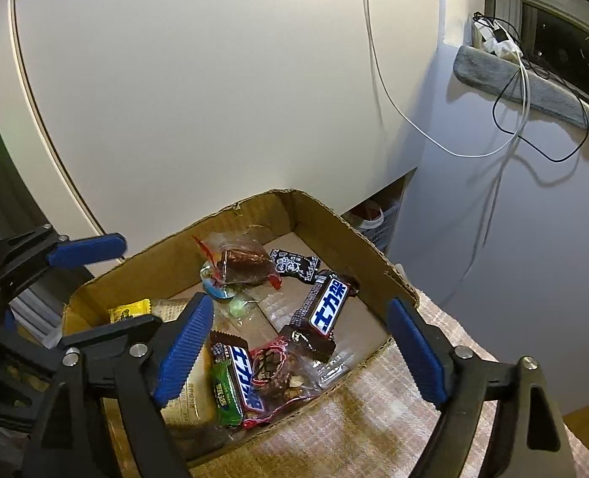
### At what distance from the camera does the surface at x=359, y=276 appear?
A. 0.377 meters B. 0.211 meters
B

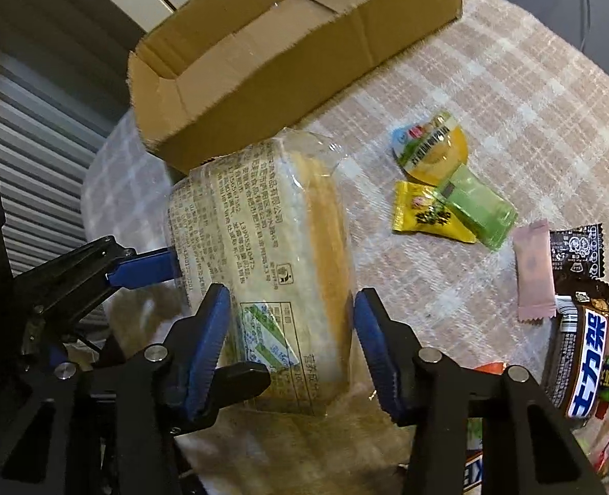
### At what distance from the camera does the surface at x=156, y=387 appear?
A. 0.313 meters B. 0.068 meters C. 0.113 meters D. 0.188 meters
B

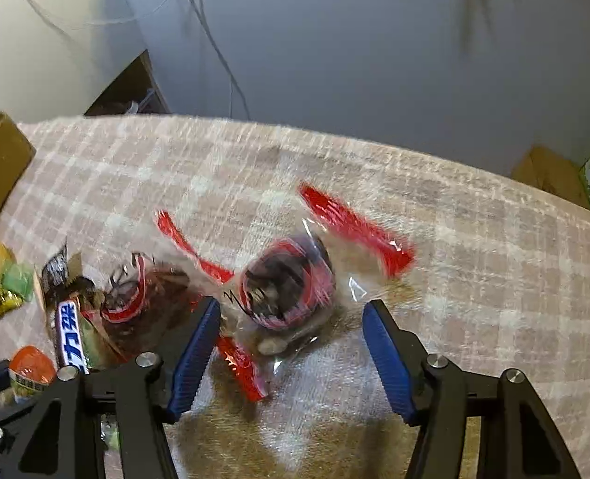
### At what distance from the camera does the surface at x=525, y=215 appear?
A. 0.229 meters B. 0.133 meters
B

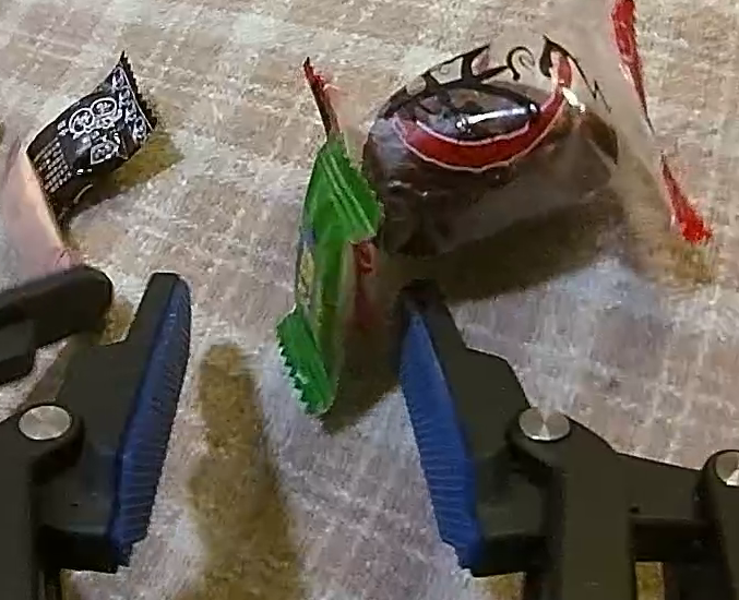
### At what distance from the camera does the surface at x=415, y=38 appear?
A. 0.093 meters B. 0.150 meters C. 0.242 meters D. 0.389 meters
B

